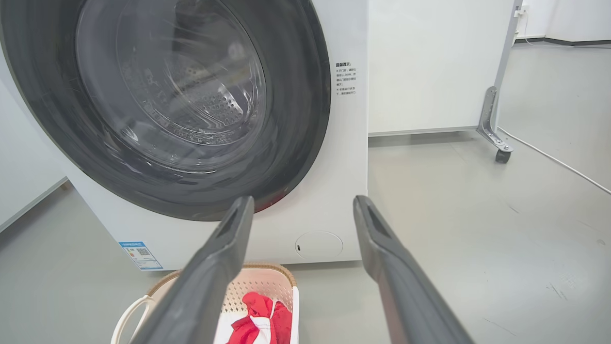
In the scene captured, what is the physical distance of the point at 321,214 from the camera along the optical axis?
20.70 inches

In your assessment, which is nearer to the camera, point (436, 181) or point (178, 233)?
point (178, 233)

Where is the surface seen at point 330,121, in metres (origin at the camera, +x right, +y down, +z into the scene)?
(0.042, -0.084, 0.438)

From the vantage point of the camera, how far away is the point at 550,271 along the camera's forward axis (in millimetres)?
500

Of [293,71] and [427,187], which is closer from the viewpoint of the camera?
[293,71]

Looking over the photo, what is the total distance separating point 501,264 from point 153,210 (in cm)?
75.2

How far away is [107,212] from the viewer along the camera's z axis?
545 mm

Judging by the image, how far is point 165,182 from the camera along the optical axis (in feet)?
1.64

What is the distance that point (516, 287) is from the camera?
482 mm

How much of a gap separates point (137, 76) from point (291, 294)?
1.513ft

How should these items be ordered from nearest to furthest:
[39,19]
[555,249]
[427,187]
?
[39,19], [555,249], [427,187]

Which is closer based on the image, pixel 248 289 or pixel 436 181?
pixel 248 289

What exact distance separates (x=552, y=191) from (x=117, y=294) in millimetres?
1263

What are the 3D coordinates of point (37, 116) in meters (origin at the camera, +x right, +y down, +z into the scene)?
(-0.444, -0.092, 0.425)

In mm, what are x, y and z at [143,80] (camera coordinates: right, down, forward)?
(-281, -157, 461)

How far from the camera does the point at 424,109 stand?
3.300 ft

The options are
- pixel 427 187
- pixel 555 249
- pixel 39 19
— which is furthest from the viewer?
pixel 427 187

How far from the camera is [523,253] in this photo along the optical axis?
55.0 cm

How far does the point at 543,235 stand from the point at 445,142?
58.8 cm

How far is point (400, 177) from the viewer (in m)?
0.92

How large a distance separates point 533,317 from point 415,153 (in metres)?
0.73

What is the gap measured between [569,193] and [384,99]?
0.66m

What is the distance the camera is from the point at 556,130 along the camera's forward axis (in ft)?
3.30
